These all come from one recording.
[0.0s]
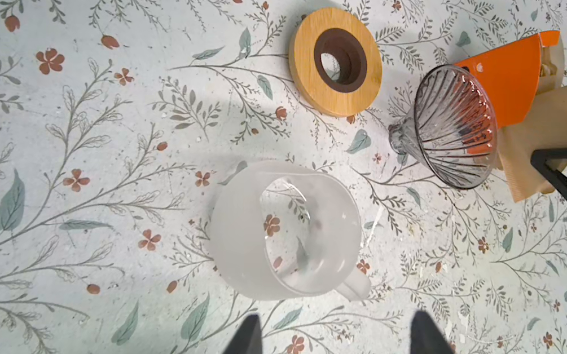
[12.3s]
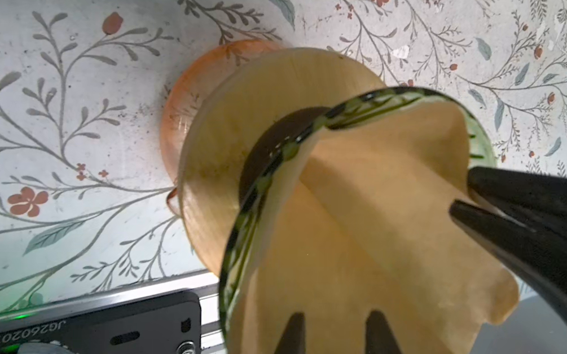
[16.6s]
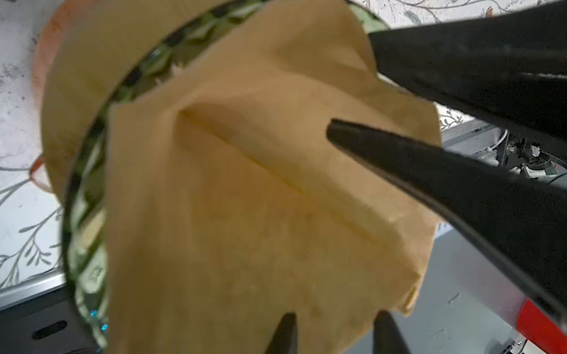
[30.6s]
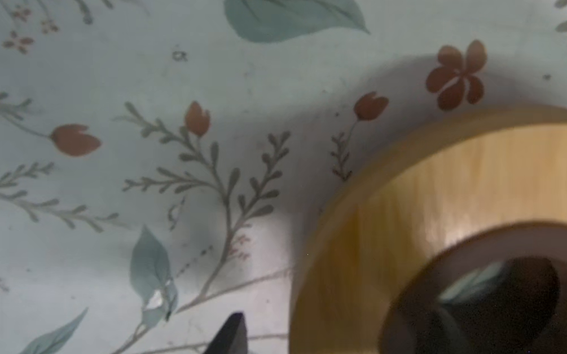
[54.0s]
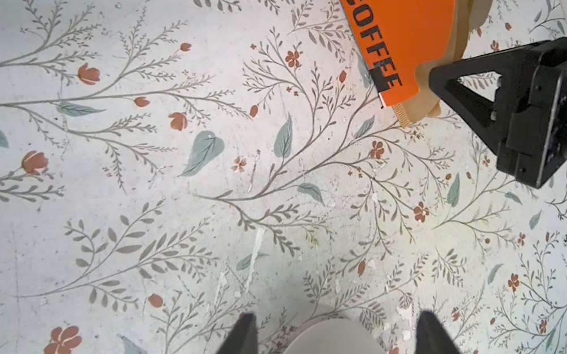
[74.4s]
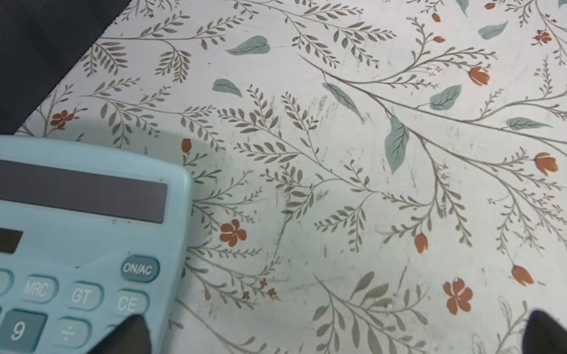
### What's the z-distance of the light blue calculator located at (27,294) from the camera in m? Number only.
0.200

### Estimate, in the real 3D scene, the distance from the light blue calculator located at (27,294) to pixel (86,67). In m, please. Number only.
0.153

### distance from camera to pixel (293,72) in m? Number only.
0.273

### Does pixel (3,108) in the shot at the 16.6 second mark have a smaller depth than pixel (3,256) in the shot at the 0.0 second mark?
Yes

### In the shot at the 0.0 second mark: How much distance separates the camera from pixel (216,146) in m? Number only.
0.326

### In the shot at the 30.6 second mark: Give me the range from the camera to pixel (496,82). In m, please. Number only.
0.089

